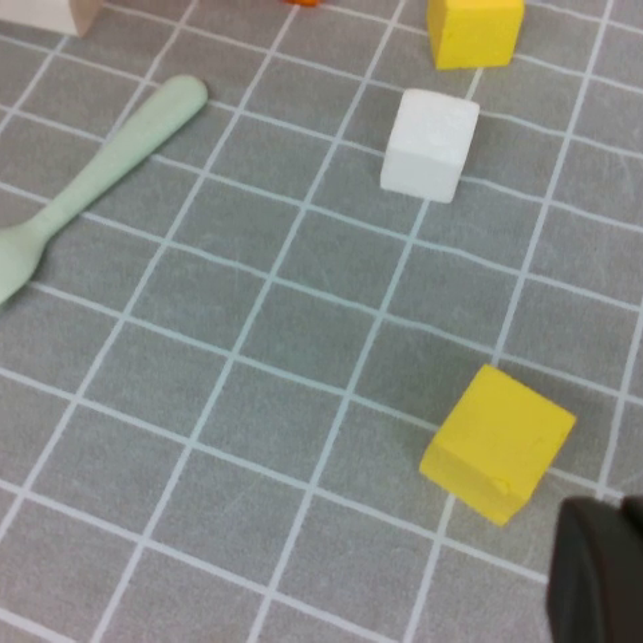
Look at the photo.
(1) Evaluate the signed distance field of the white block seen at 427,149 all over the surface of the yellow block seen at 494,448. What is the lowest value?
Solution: 9.2cm
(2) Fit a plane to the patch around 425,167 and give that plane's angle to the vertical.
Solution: 5°
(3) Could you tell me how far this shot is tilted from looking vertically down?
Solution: 28°
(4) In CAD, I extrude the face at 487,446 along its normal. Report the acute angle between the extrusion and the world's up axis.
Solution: 1°
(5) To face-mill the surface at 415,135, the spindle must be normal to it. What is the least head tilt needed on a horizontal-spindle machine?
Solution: 84°
